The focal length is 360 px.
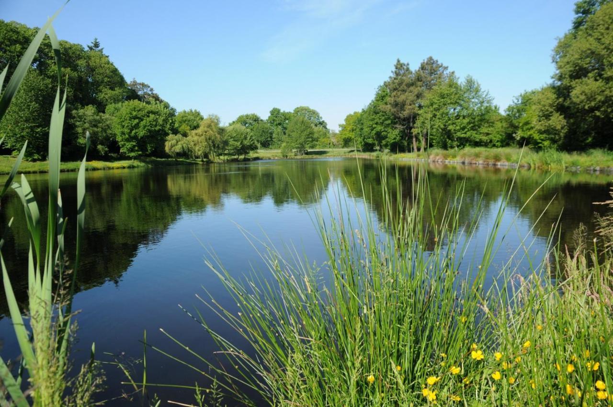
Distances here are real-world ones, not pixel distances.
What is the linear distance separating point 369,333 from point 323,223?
76 centimetres

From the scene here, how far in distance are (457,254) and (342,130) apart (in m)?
56.3

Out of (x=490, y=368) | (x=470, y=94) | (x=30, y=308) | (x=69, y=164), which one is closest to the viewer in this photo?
(x=30, y=308)

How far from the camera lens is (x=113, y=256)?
8133 mm

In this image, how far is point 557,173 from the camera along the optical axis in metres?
22.8

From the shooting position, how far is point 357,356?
1896mm

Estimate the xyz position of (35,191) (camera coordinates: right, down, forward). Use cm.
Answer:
(-1354, -61, 1797)

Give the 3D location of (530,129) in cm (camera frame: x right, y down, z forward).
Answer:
(2033, -675, 3262)

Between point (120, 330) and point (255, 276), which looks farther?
point (255, 276)

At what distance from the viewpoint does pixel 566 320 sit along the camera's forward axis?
221 centimetres

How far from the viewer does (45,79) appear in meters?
34.4

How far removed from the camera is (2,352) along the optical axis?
14.2ft

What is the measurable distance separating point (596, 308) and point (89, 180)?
28448 millimetres

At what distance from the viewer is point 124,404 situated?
3506mm

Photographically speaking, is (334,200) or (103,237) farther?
(334,200)

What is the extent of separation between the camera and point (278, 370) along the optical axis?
2404 mm

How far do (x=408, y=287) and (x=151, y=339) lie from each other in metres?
3.75

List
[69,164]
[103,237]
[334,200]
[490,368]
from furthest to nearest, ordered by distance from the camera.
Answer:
[69,164] > [334,200] > [103,237] > [490,368]

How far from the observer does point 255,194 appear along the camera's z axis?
59.4 feet

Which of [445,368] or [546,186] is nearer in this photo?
[445,368]

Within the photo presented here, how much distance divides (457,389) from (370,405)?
0.51m

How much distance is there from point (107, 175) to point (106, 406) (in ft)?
98.1

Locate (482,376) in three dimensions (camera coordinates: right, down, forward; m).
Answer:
(1.02, 1.00, 2.09)
